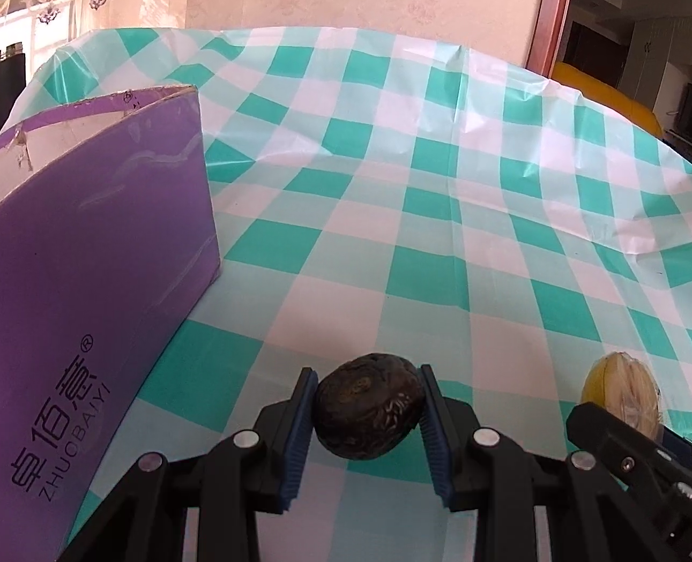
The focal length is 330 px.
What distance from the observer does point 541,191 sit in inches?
14.17

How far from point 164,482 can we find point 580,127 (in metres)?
0.548

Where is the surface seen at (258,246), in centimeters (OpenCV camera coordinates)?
(-6.5, -2.5, 23.7)

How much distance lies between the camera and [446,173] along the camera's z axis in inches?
14.89

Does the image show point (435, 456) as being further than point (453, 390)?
No

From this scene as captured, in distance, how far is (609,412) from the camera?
3.76 inches

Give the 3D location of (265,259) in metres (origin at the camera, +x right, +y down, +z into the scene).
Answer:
(-0.057, -0.016, 0.227)

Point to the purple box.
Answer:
(64, 329)

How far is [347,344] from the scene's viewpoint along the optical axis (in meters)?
0.178

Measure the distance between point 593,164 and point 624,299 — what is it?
231 mm

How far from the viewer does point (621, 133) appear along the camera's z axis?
330 millimetres

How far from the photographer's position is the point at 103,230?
0.319 ft

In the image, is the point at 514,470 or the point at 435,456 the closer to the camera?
the point at 514,470

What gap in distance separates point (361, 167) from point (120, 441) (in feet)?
1.129

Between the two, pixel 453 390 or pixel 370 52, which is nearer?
pixel 453 390

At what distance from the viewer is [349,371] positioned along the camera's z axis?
107mm

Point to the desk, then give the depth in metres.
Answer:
[477, 244], 0.268 metres

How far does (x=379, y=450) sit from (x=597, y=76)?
488.5 cm

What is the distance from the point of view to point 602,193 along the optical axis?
0.341 m
